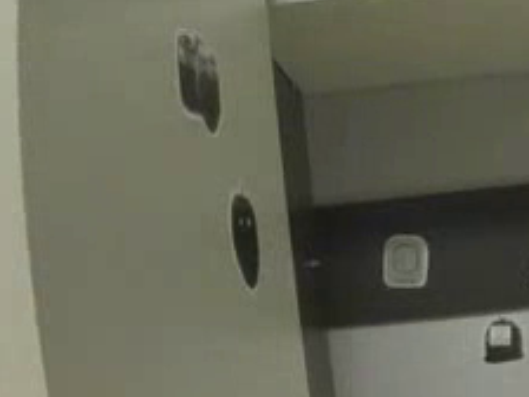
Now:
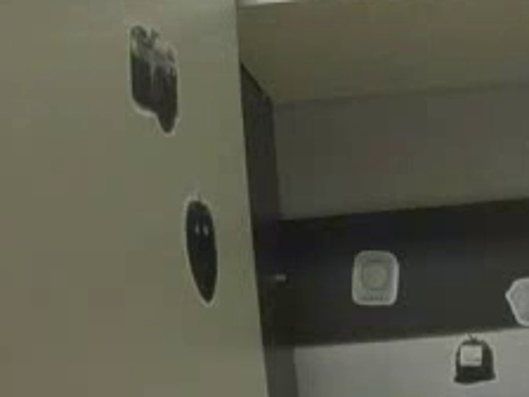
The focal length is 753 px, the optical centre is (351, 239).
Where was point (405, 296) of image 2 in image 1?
[434, 279]
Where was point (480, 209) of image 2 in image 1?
[506, 192]
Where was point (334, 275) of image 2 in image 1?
[366, 259]
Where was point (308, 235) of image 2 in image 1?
[339, 221]
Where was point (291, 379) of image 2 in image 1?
[327, 361]
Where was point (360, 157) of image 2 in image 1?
[390, 146]
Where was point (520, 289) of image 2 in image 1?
out of view
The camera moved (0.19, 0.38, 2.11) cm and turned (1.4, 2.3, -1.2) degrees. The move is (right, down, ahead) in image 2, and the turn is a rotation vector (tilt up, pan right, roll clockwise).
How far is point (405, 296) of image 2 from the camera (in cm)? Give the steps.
Match in image 1: (434, 279)
Lens distortion: too large to triangulate
Depth by eye ≈ 59.8 cm
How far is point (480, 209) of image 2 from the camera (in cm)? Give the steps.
Match in image 1: (506, 192)
Lens distortion: too large to triangulate
Depth by eye ≈ 59.4 cm
